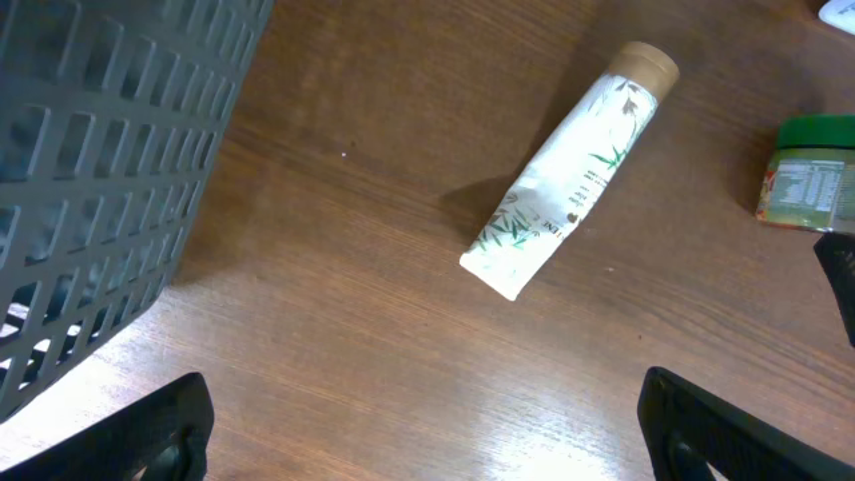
Estimate the left/right move needed to align the gripper with the grey basket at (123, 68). (in cm) Number only. Positive means right.
-12.6
lateral offset of the gold cap from the gripper fingers, in cm? Number only. Count right as positive.
15.1
Must the end effector translate rightward to align with the tube? True or false?
true
Which way to the green-lidded jar from the tool tip, left or right?
right
In camera terms, does the TCP go up or down to point at the grey basket?
up
How far should the end effector advance along its axis to be level with the green-lidded jar, in cm? Number only.
23.1
